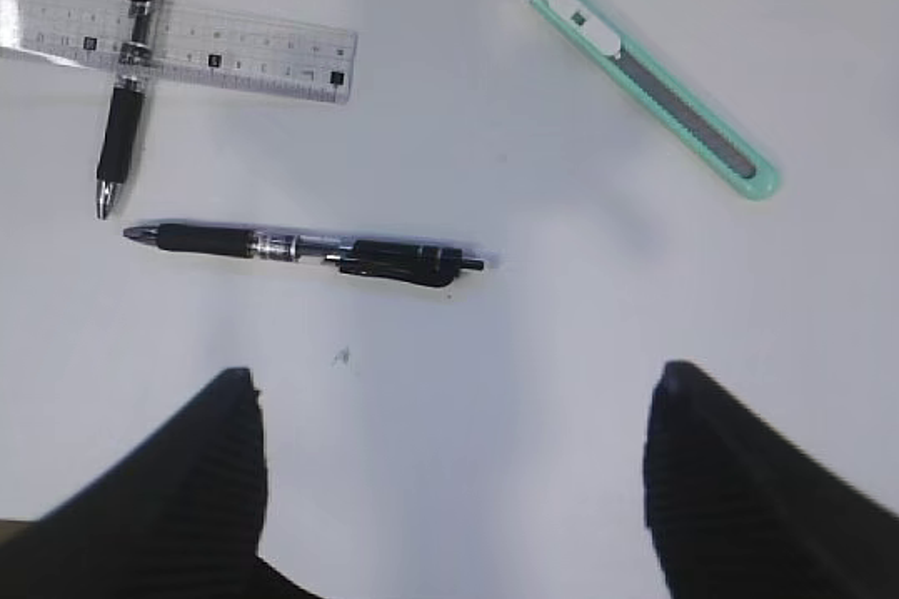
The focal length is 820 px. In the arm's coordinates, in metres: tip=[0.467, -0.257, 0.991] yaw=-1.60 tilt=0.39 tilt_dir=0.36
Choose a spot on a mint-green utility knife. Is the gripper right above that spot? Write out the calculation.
Mint-green utility knife: at (559, 2)
Spot straight below the gripper: (519, 247)
Offset right in the picture: about 0.015 m
Offset up in the picture: about 0.093 m
Picture right, in the arm's axes = (cos(yaw), sin(yaw)) = (cos(-1.60), sin(-1.60)) = (-0.029, -1.000)
Picture up, in the arm's axes = (-sin(yaw), cos(yaw)) = (1.000, -0.029)
Move = offset right * picture right + offset up * picture up = 0.015 * (-0.029, -1.000) + 0.093 * (1.000, -0.029) = (0.093, -0.018) m
Goal = tip + move = (0.467, -0.257) + (0.093, -0.018) = (0.560, -0.275) m
Length of the move = sqrt(0.093^2 + (-0.018)^2) = 0.095 m
Lined up (within 0.02 m)? 0.095 >= 0.02, so no
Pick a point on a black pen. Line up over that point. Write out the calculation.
Black pen: at (417, 264)
Spot straight below the gripper: (519, 247)
Offset right in the picture: about -0.038 m
Offset up in the picture: about -0.005 m
Picture right, in the arm's axes = (cos(yaw), sin(yaw)) = (cos(-1.60), sin(-1.60)) = (-0.029, -1.000)
Picture up, in the arm's axes = (-sin(yaw), cos(yaw)) = (1.000, -0.029)
Move = offset right * picture right + offset up * picture up = -0.038 * (-0.029, -1.000) + (-0.005) * (1.000, -0.029) = (-0.004, 0.038) m
Goal = tip + move = (0.467, -0.257) + (-0.004, 0.038) = (0.463, -0.219) m
Length of the move = sqrt((-0.004)^2 + 0.038^2) = 0.038 m
Lined up to begin with (within 0.02 m)? 0.038 >= 0.02, so no
